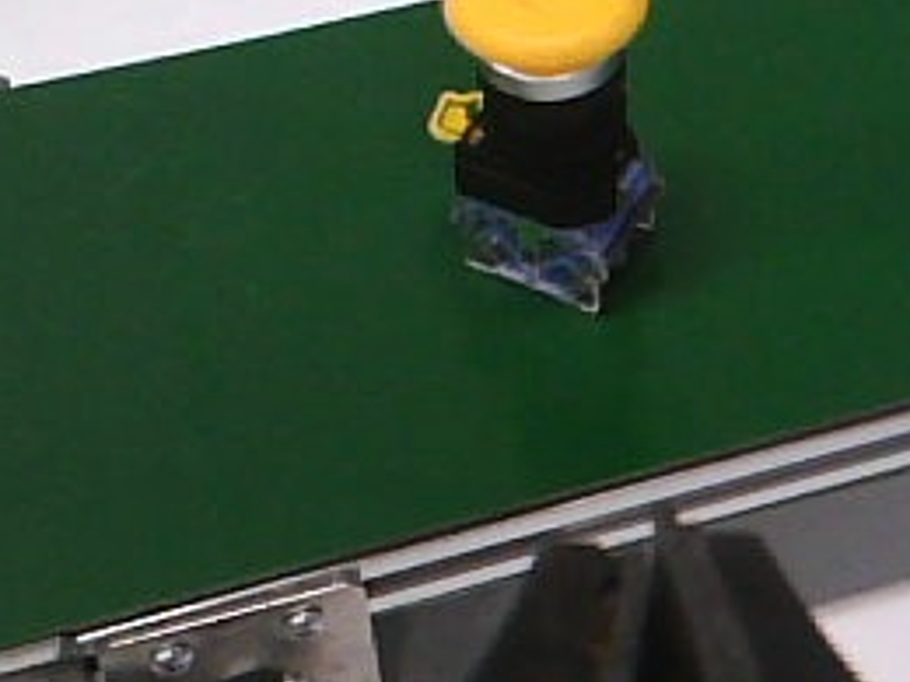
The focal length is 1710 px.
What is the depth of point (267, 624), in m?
0.322
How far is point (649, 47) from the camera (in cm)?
41.5
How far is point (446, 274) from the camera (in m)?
0.368
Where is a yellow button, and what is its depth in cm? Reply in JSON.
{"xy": [547, 1], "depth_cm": 31.0}
